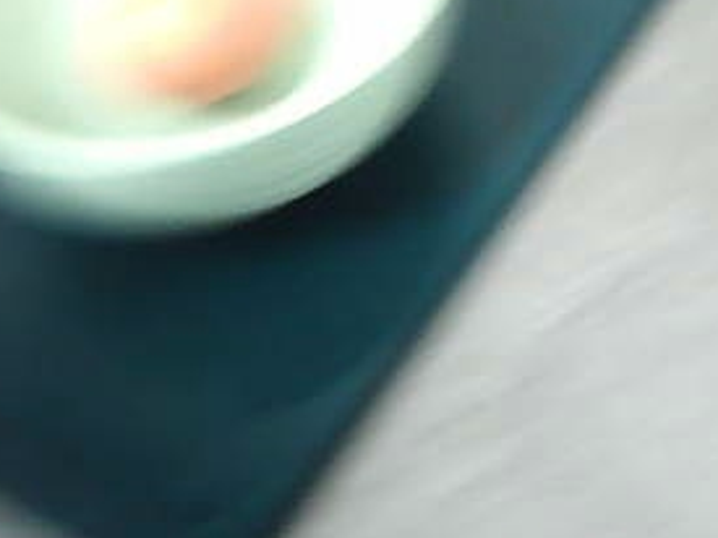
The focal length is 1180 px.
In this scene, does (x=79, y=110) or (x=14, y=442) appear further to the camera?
(x=79, y=110)

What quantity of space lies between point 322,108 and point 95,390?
93 millimetres

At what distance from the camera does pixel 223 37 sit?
32.6cm

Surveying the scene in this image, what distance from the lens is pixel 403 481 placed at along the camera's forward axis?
0.916 ft

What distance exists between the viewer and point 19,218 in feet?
1.107

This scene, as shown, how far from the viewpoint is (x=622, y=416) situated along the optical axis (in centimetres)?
28.0

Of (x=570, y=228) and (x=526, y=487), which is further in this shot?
(x=570, y=228)

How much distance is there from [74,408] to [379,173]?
98 millimetres

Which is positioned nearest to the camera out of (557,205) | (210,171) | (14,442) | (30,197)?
(210,171)

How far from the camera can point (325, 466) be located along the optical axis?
282 millimetres

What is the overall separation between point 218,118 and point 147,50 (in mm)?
27

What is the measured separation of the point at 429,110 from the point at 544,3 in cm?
5.3

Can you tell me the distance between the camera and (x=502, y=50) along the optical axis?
0.347m

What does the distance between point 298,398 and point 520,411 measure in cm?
5.4

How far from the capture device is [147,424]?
294 mm

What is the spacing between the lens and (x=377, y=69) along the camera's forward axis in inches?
10.64

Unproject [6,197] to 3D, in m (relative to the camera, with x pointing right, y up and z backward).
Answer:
(-0.093, 0.019, -0.342)

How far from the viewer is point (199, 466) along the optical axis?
28.5cm

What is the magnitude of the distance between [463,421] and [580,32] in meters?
0.129

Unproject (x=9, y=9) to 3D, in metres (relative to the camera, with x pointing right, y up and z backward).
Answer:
(-0.088, 0.067, -0.329)

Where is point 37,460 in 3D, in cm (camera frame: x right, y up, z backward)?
(-7.4, -4.5, -29.3)

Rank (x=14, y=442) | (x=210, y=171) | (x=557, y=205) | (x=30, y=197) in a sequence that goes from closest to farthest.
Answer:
(x=210, y=171) → (x=14, y=442) → (x=557, y=205) → (x=30, y=197)

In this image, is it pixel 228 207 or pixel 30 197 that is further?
pixel 30 197
